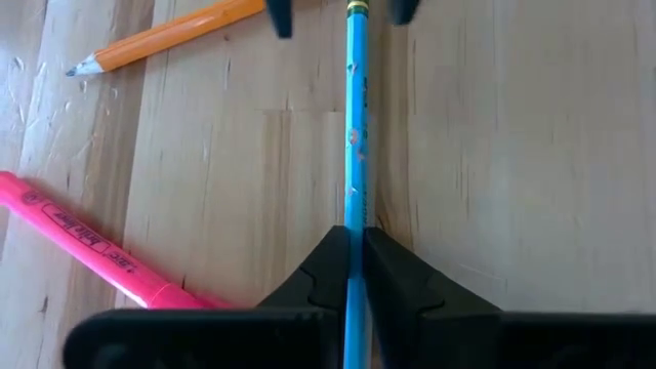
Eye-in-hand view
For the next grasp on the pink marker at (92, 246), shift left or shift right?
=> left
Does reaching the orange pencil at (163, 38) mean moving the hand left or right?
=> left
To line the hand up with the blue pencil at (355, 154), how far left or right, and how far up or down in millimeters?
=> 3 mm left / 32 mm up
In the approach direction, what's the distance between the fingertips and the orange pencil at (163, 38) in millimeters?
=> approximately 17 mm
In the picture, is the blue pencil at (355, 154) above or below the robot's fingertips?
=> above
